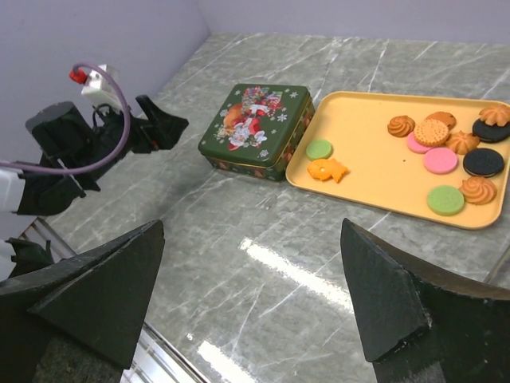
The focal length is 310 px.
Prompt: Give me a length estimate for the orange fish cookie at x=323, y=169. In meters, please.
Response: 0.063m.

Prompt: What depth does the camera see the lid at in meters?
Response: 0.559m.

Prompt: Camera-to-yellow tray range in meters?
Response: 0.476m.

